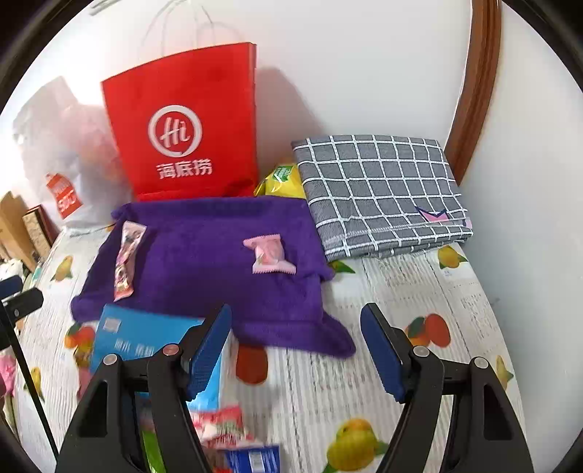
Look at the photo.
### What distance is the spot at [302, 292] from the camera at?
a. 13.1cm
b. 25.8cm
b

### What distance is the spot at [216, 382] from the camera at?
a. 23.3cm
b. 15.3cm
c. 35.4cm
b

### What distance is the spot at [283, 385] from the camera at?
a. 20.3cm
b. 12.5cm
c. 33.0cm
a

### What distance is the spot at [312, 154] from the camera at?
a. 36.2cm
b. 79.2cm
a

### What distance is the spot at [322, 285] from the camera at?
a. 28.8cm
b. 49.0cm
a

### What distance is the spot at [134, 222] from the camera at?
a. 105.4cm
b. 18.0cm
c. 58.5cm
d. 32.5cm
d

